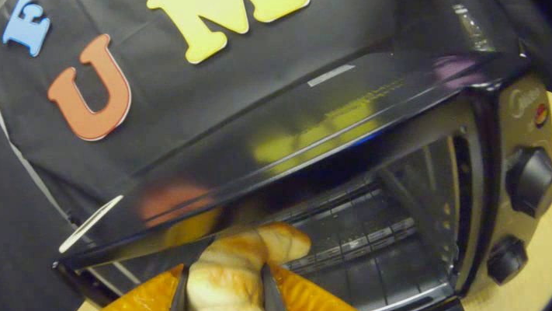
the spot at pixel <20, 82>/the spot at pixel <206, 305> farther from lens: The spot at pixel <20, 82>
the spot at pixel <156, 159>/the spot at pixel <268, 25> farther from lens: The spot at pixel <156, 159>
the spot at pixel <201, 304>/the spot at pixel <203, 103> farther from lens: The spot at pixel <203, 103>
